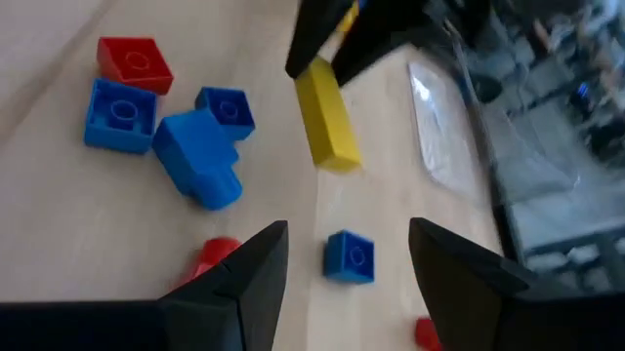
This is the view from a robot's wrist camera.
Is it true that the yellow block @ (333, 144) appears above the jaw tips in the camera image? yes
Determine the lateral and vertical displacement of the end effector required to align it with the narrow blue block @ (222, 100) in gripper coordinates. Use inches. 2.9 inches left, 1.1 inches up
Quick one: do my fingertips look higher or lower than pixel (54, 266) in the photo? higher
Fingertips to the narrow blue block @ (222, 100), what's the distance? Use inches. 5.9 inches
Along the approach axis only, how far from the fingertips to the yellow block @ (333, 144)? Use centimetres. 5.9 centimetres
